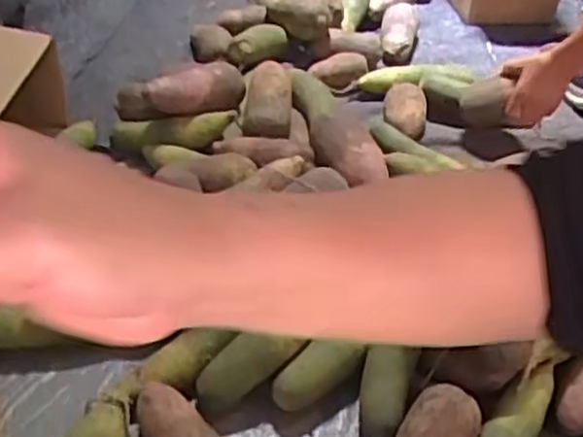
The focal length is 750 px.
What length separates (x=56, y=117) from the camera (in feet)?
4.047

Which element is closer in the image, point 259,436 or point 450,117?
point 259,436

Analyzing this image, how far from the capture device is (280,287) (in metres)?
0.277

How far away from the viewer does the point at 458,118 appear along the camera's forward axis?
4.228ft

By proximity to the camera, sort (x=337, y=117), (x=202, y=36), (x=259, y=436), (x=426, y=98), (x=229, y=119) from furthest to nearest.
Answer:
(x=202, y=36) → (x=426, y=98) → (x=229, y=119) → (x=337, y=117) → (x=259, y=436)

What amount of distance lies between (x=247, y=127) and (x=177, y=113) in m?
0.117

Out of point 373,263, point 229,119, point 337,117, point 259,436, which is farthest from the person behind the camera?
point 229,119

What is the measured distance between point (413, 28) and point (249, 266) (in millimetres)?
1336

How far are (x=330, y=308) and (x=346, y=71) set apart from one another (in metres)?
1.148

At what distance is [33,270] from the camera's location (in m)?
0.223

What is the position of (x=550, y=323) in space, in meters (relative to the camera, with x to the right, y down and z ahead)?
(0.116, 0.047, 0.335)

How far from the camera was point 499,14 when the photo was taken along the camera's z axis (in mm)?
1768

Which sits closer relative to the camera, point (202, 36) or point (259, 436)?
point (259, 436)

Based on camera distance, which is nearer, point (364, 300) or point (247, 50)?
point (364, 300)

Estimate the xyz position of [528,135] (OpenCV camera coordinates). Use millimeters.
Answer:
(417, -147, 1316)

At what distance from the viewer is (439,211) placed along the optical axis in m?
0.298

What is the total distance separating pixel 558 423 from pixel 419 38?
37.55 inches

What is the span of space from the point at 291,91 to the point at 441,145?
0.287 meters

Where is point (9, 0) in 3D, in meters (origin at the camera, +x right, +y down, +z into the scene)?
(-0.552, -0.426, 1.484)

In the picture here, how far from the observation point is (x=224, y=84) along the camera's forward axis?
1193 mm

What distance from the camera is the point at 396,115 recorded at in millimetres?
1322

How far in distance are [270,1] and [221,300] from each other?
136.2cm

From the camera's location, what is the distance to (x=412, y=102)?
1280 mm
